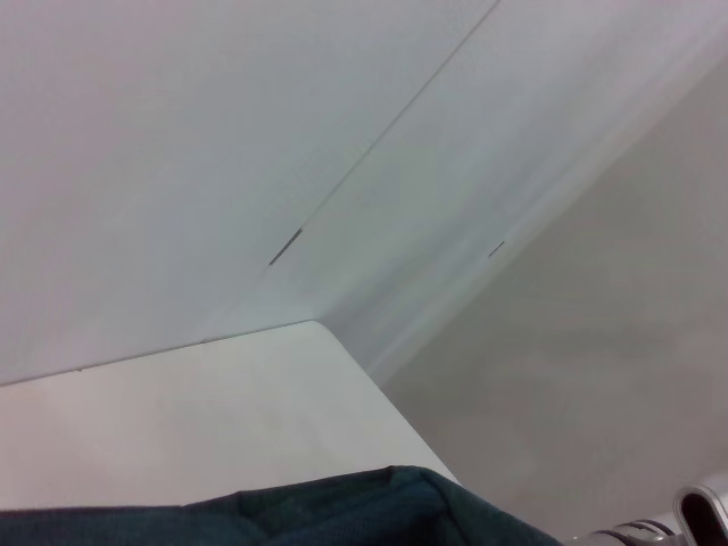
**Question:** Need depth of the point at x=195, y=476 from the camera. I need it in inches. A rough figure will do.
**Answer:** 20in

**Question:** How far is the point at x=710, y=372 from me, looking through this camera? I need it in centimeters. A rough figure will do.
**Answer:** 157cm

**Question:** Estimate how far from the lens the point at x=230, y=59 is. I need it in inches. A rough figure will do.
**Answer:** 14in

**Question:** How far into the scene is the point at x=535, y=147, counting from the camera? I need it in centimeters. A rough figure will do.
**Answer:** 91cm

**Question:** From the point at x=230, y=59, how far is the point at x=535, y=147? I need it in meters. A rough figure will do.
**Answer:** 0.63m

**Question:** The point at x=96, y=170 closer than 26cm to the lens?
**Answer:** nope

